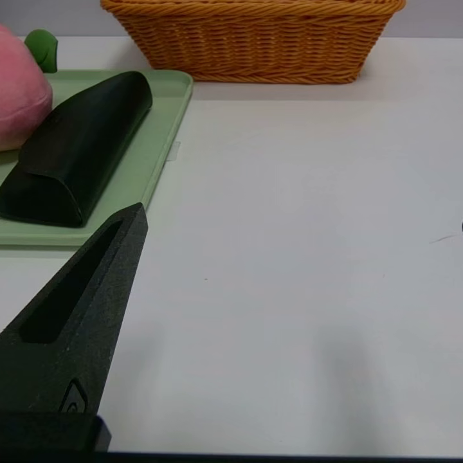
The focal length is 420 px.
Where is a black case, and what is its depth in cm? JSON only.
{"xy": [51, 188], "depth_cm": 26.2}
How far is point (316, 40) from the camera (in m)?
0.403
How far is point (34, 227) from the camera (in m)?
0.274
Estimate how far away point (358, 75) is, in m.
0.462
